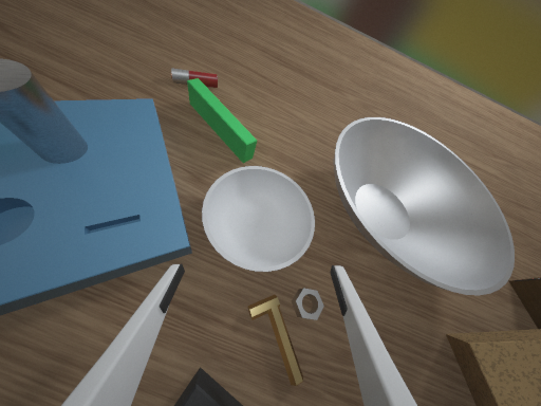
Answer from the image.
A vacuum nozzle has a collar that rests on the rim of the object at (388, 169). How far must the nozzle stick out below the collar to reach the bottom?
4.9 cm
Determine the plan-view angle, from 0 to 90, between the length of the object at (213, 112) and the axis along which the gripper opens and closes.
47 degrees
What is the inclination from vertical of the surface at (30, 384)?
90 degrees
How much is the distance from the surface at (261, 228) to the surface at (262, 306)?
5.8 cm
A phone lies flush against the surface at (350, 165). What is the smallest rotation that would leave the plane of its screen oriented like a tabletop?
39 degrees
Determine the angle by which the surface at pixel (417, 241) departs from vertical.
56 degrees
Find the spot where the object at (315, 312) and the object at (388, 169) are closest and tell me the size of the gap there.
5.3 cm
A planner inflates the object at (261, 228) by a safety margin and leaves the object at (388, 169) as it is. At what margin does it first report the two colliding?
2.4 cm
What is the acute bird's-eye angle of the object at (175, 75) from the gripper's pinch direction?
13 degrees
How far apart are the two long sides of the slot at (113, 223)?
0.5 cm
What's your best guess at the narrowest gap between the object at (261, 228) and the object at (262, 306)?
2.1 cm
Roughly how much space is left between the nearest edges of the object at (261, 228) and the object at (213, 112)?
2.1 cm
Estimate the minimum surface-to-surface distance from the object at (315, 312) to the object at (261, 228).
2.3 cm
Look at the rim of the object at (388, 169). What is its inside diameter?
16.9 cm
